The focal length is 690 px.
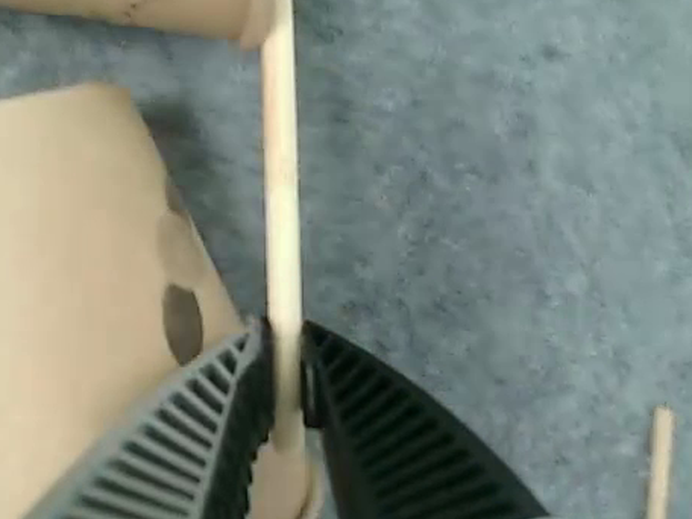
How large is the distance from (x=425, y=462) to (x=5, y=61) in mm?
124

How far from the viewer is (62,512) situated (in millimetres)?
84

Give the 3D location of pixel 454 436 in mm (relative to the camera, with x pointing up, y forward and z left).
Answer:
(-25, 97, -15)

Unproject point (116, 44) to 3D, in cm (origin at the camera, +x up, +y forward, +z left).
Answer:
(4.9, 15.6, 5.2)

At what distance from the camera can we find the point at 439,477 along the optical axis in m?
0.090

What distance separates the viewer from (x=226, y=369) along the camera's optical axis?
0.113 metres

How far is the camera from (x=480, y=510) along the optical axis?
8.5 centimetres

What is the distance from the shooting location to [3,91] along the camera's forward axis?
15.1 centimetres

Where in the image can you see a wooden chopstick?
[281, 184]

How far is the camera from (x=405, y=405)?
0.336ft

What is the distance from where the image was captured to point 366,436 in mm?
97

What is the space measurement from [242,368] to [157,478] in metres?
0.025

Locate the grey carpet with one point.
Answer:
(547, 167)

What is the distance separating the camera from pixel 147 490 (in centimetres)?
8.8
